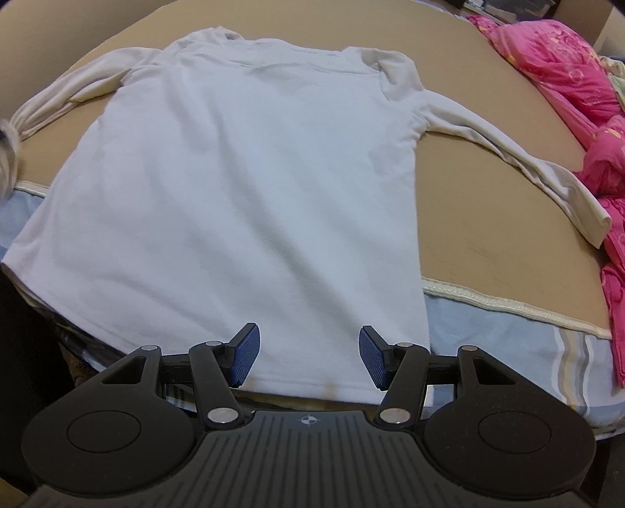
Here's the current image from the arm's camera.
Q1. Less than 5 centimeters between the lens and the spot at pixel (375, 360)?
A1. no

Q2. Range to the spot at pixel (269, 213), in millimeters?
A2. I'd say 263 millimeters.

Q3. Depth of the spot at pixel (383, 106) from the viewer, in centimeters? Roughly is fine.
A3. I'd estimate 34 centimeters.

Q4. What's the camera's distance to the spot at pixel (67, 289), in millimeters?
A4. Maybe 213 millimeters.

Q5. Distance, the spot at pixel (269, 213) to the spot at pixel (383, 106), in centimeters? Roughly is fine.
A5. My estimate is 23 centimeters.

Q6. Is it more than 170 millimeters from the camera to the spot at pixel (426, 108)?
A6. yes

